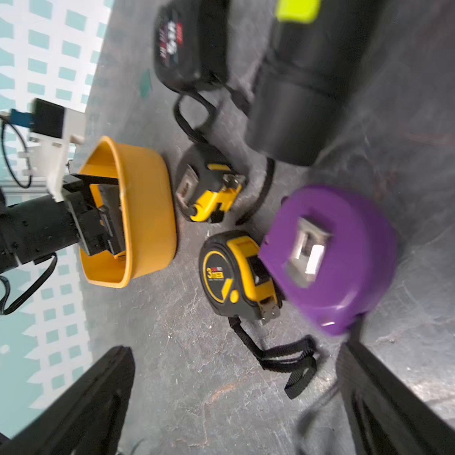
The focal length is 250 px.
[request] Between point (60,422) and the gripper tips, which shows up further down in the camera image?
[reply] Point (60,422) is further down in the camera image.
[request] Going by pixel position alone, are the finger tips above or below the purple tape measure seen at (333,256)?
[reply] In the picture, the finger tips are below the purple tape measure seen at (333,256).
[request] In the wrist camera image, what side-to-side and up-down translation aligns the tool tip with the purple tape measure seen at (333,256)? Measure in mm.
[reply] You'd go 44mm right and 23mm up.
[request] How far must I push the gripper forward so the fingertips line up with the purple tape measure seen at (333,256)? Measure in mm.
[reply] That'd be 34mm.
